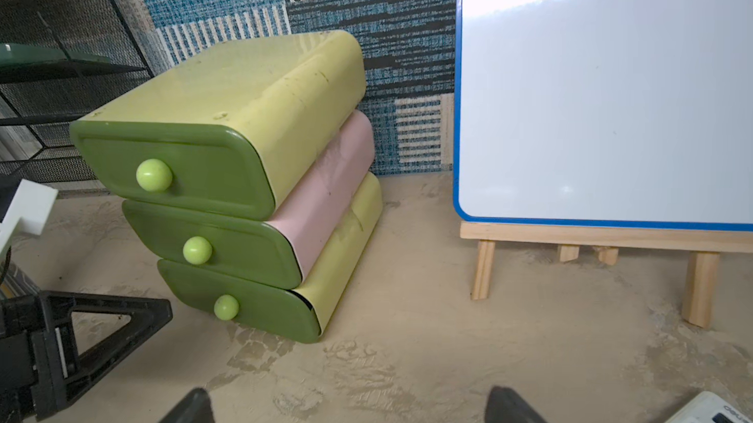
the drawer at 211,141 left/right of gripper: Left.
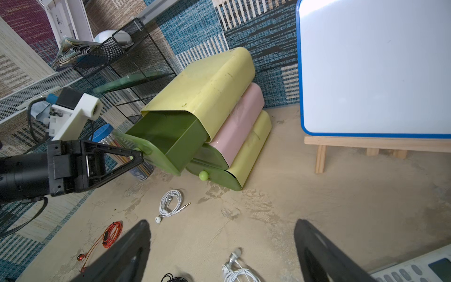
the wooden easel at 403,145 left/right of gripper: Right.
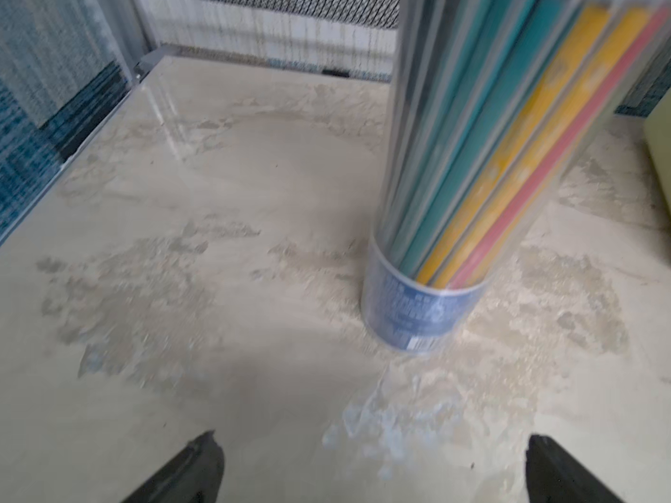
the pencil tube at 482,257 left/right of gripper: Right.
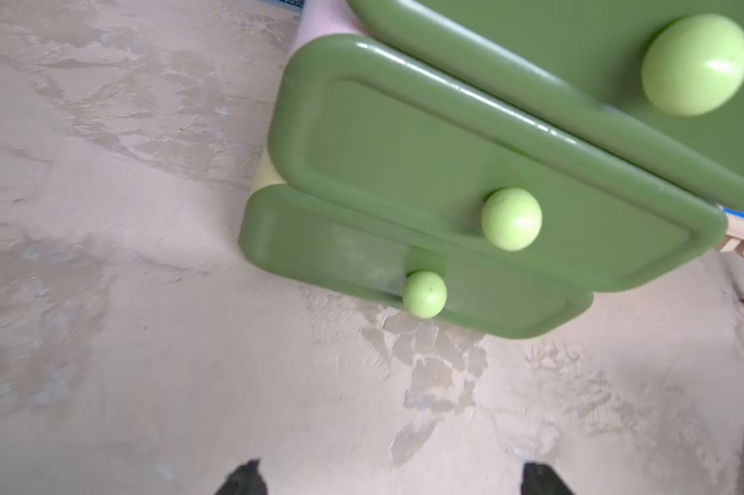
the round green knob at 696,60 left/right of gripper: Right.
